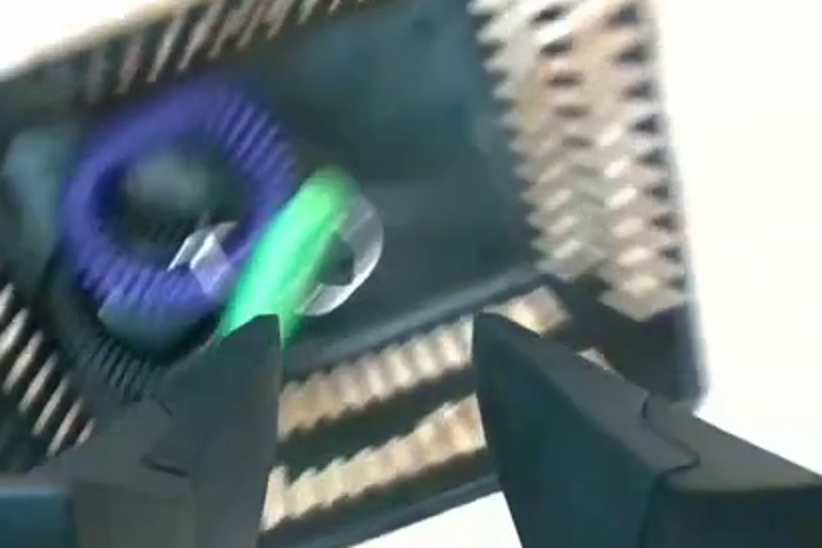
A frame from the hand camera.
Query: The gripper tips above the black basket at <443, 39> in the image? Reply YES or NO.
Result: NO
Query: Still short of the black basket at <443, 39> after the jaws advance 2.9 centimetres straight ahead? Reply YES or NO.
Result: YES
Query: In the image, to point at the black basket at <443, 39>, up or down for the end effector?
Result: up
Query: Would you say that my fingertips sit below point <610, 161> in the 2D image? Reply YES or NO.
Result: YES
